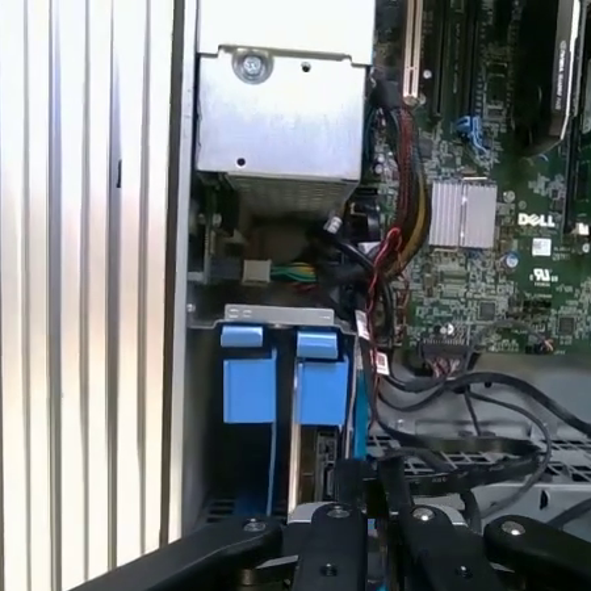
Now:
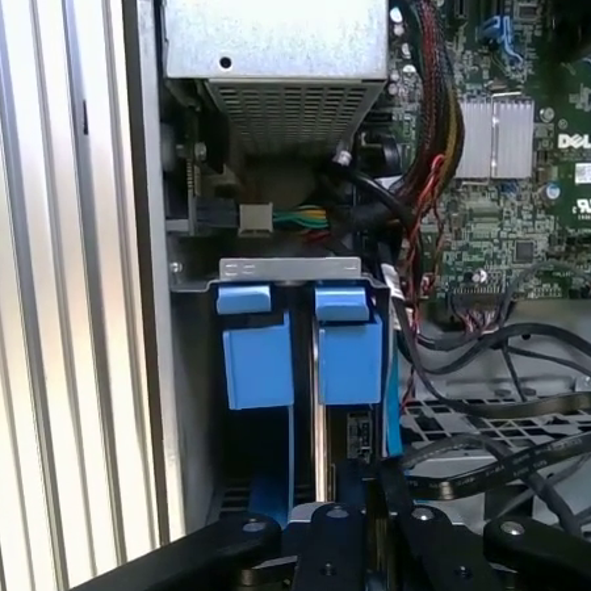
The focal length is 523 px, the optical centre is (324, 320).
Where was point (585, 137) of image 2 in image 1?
[541, 216]
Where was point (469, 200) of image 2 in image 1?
[441, 264]
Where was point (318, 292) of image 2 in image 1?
[300, 334]
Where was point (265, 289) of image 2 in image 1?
[259, 330]
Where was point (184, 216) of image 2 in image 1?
[201, 269]
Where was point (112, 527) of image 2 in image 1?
[107, 533]
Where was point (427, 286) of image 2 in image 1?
[398, 335]
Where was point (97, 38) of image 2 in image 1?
[135, 111]
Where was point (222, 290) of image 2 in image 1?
[225, 328]
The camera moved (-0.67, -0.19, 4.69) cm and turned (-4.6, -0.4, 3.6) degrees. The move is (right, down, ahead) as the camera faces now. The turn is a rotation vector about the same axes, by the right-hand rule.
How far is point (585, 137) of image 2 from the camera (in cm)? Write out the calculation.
Match in image 1: (541, 216)
Lens distortion: small
Without the rotation = (541, 216) rotated by (4.6, 0.4, -3.6) degrees = (541, 157)
Disparity in x = 541 - 585 = -44 px
Pixels from centre = 541 - 324 = 217 px
Depth = (focal length · move right - pixels from centre · move ahead) / disparity = (523 · (-0.67) - 217 · 4.69) / (-44) = (-350.41 - 1017.73) / (-44) = -1368.14 / (-44) = 31.1 cm
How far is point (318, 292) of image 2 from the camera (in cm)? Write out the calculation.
Match in image 1: (300, 334)
Lens distortion: small
Without the rotation = (300, 334) rotated by (4.6, 0.4, -3.6) degrees = (303, 293)
Disparity in x = 303 - 318 = -15 px
Pixels from centre = 303 - 324 = -21 px
Depth = (focal length · move right - pixels from centre · move ahead) / disparity = (523 · (-0.67) - (-21) · 4.69) / (-15) = (-350.41 - (-98.49)) / (-15) = -251.92 / (-15) = 16.8 cm
